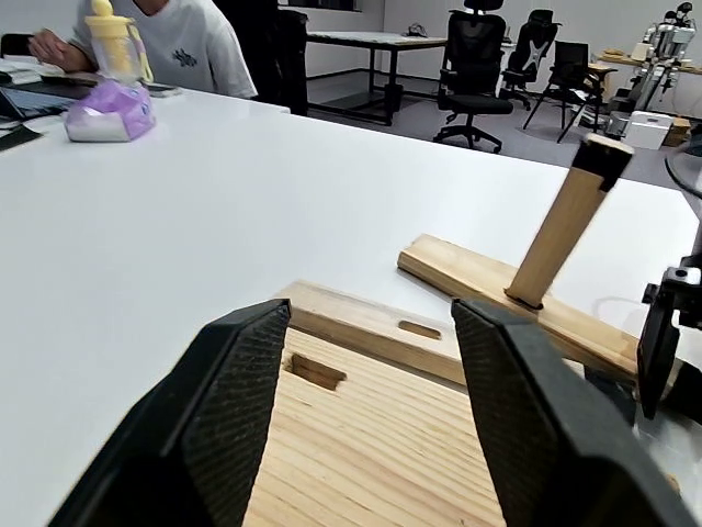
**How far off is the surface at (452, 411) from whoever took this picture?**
around 7.0 in

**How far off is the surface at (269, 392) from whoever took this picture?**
around 3.3 in

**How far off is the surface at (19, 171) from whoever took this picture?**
around 17.4 in

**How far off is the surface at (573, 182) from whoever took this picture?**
around 7.8 in

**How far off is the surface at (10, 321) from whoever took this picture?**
around 9.5 in

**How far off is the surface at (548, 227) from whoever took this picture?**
around 8.7 in

